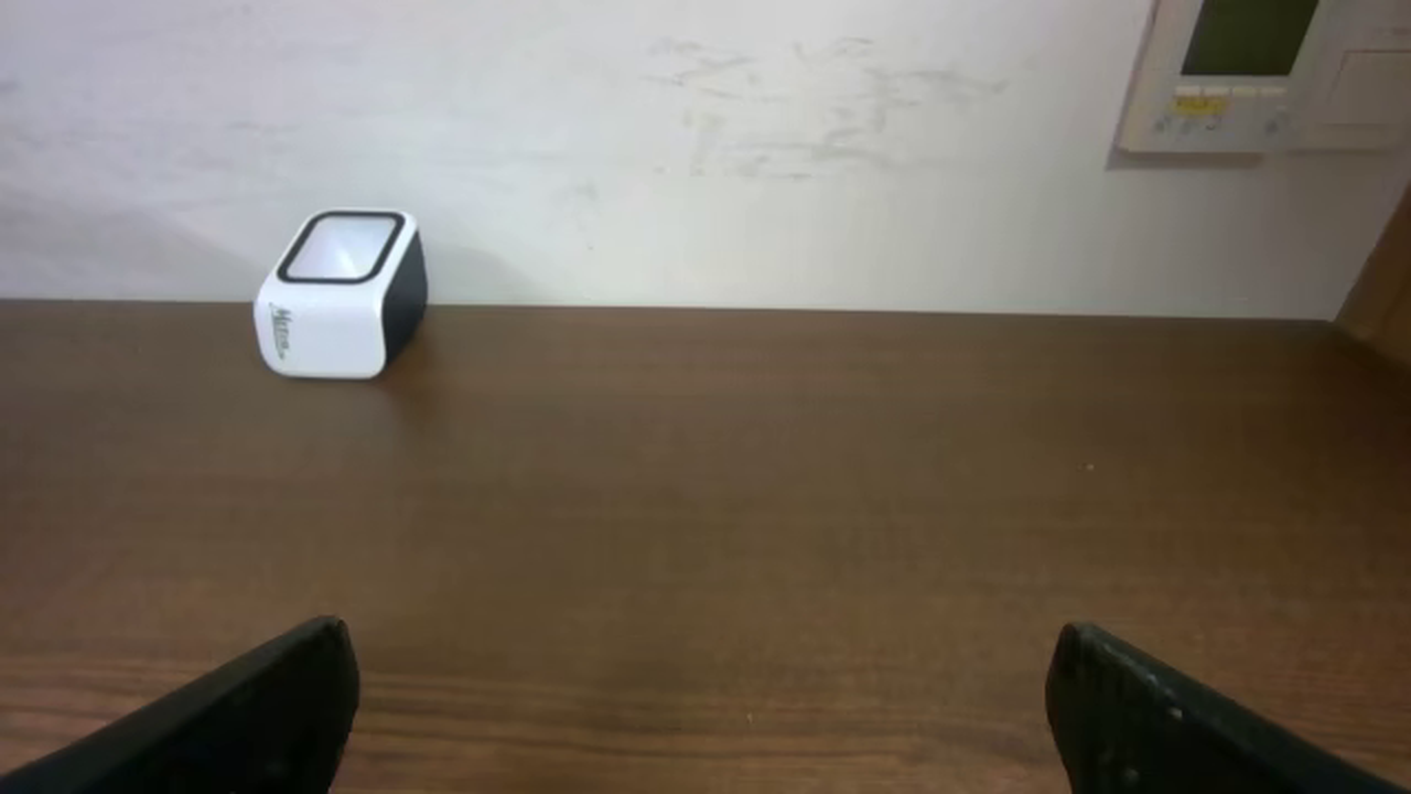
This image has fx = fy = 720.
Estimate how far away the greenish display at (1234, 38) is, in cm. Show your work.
Real size ≈ 8.3 cm
Edge pixels: (1191, 38), (1304, 38)
Apparent size = 1304 - 1191 = 113 px
Distance = focal length * real size / apparent size = 720 * 8.3 / 113 = 52.9 cm
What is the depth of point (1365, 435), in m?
0.471
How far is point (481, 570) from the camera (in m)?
0.347
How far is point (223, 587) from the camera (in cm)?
33.3
